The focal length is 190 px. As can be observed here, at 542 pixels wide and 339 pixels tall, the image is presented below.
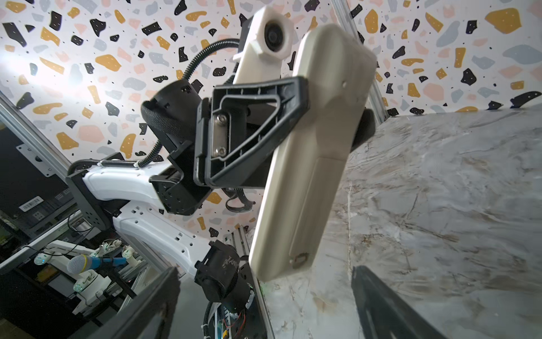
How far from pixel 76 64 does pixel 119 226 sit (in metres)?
0.486

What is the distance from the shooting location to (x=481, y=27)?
0.444m

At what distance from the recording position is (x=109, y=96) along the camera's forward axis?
581mm

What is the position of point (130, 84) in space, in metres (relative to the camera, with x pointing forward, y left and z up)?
(0.591, 0.423, 0.242)

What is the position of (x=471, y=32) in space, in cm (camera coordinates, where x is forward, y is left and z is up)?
(46.2, -49.5, 30.6)

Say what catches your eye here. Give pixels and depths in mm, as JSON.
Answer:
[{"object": "cover panel", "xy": [305, 216], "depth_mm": 104}]

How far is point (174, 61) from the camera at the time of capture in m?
0.613

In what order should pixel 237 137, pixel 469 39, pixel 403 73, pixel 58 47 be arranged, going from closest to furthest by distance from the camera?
pixel 237 137, pixel 469 39, pixel 58 47, pixel 403 73

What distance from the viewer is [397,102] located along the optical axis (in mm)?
730

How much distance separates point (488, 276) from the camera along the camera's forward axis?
0.252m

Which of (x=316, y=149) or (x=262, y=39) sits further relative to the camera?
(x=262, y=39)

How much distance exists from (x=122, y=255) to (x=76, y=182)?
0.722 meters

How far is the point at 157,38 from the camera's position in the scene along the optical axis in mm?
591

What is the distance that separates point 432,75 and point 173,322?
1012 mm

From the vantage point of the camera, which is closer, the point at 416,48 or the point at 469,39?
the point at 469,39

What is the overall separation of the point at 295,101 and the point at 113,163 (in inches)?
14.68

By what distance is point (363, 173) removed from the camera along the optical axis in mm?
575

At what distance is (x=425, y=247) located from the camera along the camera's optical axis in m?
0.322
